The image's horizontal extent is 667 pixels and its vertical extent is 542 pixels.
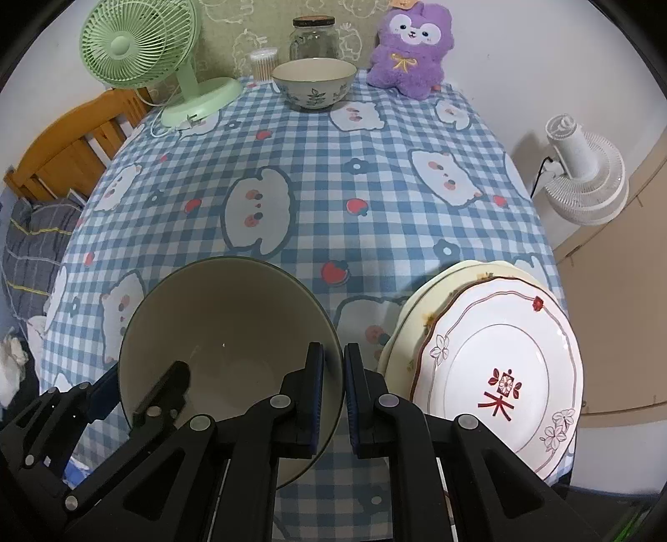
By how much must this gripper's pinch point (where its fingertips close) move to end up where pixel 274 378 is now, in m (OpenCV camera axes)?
(-0.037, 0.021, 0.020)

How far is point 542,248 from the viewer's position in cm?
24.0

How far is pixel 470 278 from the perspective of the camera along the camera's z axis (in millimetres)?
179

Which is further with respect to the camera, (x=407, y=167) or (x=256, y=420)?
(x=407, y=167)

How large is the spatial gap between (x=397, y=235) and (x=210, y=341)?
0.613ft

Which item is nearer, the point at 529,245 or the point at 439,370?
the point at 439,370

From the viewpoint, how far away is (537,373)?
16.0 centimetres

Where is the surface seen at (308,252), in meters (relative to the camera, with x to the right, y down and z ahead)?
(-0.021, -0.030, 0.232)

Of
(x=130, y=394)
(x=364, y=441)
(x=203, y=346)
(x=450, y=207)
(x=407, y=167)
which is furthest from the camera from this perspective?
(x=407, y=167)

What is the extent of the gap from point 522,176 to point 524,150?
0.12 metres

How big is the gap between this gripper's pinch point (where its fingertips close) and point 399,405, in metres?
0.06

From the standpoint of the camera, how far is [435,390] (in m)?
0.14

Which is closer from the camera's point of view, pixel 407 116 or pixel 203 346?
pixel 203 346

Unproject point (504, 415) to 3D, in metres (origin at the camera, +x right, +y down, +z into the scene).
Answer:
(0.138, 0.103, 0.151)

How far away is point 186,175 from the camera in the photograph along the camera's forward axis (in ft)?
0.91

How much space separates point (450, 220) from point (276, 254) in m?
0.18

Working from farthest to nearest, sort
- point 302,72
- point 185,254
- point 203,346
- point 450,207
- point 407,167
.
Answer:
point 302,72, point 407,167, point 450,207, point 185,254, point 203,346

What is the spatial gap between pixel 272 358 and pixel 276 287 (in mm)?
46

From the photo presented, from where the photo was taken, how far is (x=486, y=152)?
30.2cm

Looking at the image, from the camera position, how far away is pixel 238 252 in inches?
9.16

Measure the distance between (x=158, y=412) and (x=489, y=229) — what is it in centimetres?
32.3

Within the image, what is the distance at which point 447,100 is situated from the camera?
1.186 feet

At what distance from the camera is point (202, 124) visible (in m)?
0.32

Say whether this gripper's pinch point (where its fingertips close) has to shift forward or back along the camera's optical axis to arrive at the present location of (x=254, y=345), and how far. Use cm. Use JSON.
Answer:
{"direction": "forward", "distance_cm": 2.4}

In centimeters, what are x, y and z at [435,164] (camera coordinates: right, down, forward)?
(13.2, -15.6, 28.3)

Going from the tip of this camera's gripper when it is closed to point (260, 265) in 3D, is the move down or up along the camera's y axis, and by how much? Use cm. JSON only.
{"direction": "up", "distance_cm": 4.7}

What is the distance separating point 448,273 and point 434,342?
0.209ft
